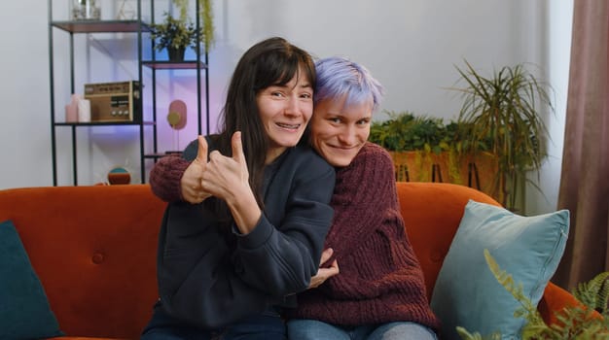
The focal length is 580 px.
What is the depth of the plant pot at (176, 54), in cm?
411.7
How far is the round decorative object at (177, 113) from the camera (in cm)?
434.4
